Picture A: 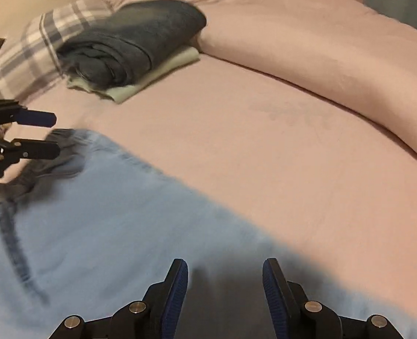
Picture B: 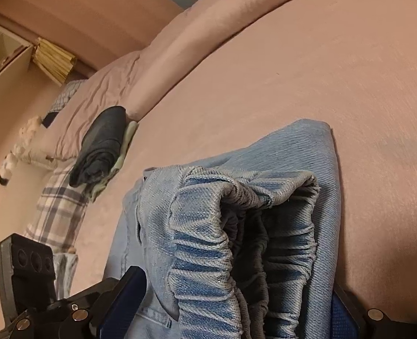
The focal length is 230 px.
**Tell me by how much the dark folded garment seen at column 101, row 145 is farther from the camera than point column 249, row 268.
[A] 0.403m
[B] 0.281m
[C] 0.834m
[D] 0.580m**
[A]

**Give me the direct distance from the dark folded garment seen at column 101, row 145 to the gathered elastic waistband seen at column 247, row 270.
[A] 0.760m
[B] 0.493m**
[B]

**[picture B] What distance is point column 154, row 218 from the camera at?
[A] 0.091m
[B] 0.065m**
[A]

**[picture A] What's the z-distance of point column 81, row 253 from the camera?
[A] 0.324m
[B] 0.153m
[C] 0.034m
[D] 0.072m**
[B]

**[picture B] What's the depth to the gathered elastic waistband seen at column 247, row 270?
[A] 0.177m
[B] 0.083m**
[B]

